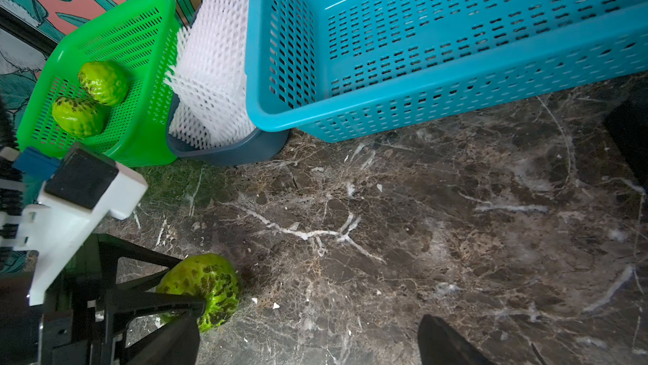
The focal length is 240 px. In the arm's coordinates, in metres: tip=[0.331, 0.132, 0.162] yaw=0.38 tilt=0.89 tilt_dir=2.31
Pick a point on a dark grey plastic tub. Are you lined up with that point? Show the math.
Dark grey plastic tub: at (259, 147)
Spot straight below the gripper: (368, 308)
Error right in the picture: about -0.103 m
Error up in the picture: about 0.157 m
Picture right, in the arm's axes = (cos(yaw), sin(yaw)) = (cos(0.38), sin(0.38)) = (0.929, 0.371)
Picture up, in the arm's axes = (-sin(yaw), cos(yaw)) = (-0.371, 0.929)
Move = error right * picture right + error up * picture up = -0.103 * (0.929, 0.371) + 0.157 * (-0.371, 0.929) = (-0.154, 0.108) m
Target = tip + move = (0.331, 0.132) + (-0.154, 0.108) = (0.177, 0.240) m
Distance to move = sqrt((-0.154)^2 + 0.108^2) = 0.188 m
Lined up (within 0.02 m)? 0.188 >= 0.02, so no
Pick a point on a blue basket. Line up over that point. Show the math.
Blue basket: at (372, 54)
Spot straight below the gripper: (368, 308)
Error right in the picture: about 0.030 m
Error up in the picture: about 0.264 m
Picture right, in the arm's axes = (cos(yaw), sin(yaw)) = (cos(0.38), sin(0.38)) = (0.929, 0.371)
Picture up, in the arm's axes = (-sin(yaw), cos(yaw)) = (-0.371, 0.929)
Move = error right * picture right + error up * picture up = 0.030 * (0.929, 0.371) + 0.264 * (-0.371, 0.929) = (-0.070, 0.256) m
Target = tip + move = (0.331, 0.132) + (-0.070, 0.256) = (0.261, 0.388) m
Distance to move = sqrt((-0.070)^2 + 0.256^2) = 0.265 m
Lined up already (within 0.02 m)? 0.265 >= 0.02, so no
